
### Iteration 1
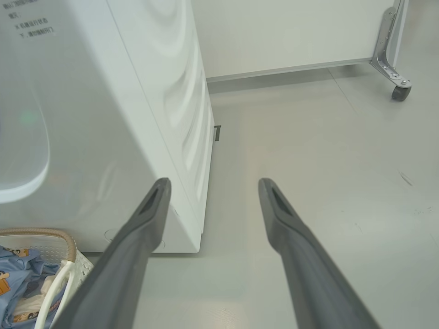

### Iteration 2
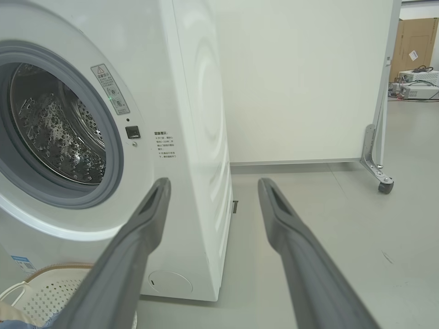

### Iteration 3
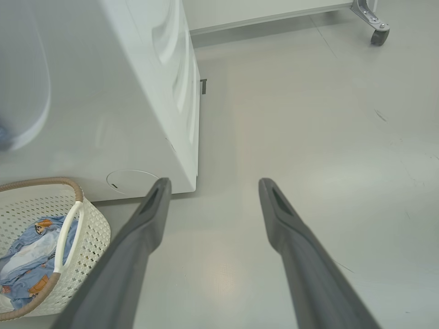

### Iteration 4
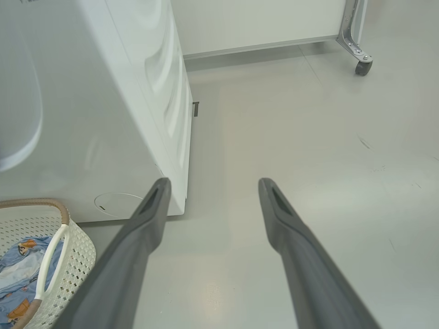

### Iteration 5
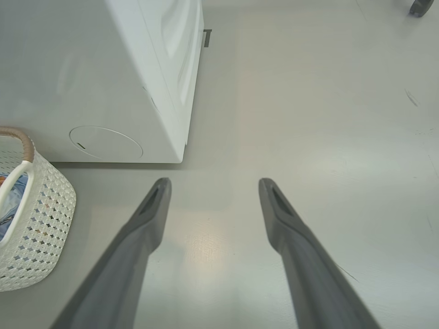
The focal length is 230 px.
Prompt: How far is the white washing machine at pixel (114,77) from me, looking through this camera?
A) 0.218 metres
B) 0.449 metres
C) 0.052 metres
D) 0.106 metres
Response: A

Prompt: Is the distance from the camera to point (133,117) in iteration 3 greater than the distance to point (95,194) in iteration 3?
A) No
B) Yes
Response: A

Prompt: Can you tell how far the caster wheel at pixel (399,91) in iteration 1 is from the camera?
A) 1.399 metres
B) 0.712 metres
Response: B

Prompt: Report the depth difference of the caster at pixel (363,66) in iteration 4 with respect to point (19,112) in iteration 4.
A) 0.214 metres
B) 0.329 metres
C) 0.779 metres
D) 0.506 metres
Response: D

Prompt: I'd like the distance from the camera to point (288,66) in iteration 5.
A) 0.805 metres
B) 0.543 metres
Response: B

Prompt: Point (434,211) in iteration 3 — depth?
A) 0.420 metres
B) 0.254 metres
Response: A

